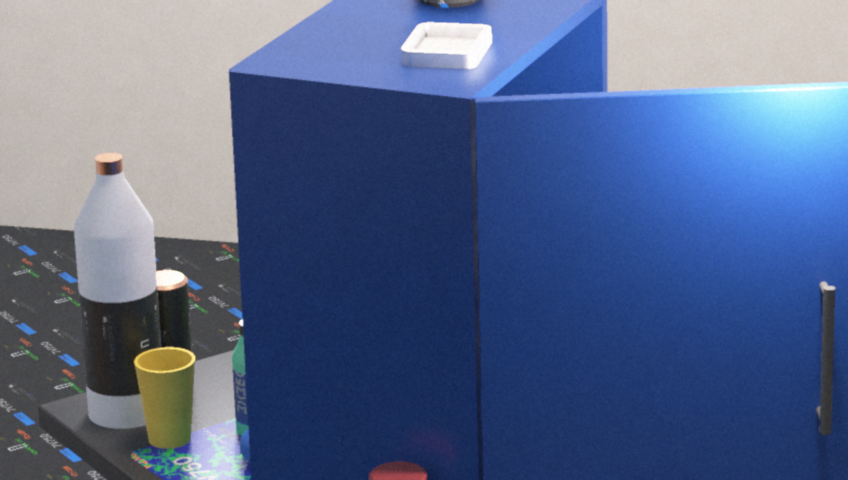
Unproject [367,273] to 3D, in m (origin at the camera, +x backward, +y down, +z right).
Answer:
(-2.749, 0.032, -0.054)

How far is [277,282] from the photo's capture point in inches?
109.99

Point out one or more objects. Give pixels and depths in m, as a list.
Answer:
- bottle [115,294]: 3.167 m

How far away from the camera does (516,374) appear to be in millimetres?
2733

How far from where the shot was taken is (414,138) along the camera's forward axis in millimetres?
2675

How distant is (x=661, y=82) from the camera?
5564 millimetres

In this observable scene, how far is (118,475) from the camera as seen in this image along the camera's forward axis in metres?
3.144

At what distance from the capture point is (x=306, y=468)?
285.9cm

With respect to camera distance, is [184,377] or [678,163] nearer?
[678,163]

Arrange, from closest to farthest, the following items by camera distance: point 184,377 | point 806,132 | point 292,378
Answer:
point 806,132 → point 292,378 → point 184,377

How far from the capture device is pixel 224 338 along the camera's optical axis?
5472 mm

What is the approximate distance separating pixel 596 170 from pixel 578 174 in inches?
0.68

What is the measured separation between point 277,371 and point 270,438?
0.251ft

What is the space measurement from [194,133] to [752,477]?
3211 mm

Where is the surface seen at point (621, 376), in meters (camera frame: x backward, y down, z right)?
(-2.739, 0.131, 0.190)

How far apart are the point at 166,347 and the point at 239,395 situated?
15.1 centimetres

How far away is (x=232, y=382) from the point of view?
333.7 centimetres

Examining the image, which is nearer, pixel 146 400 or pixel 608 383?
pixel 608 383
